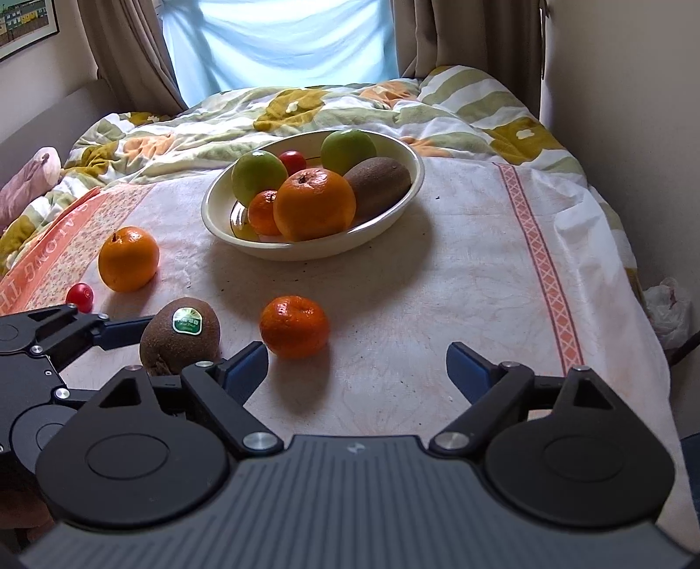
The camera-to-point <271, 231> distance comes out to 0.250 m.
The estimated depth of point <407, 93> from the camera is 1.029 m.
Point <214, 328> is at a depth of 0.178 m.
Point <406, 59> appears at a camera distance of 1.096 m.
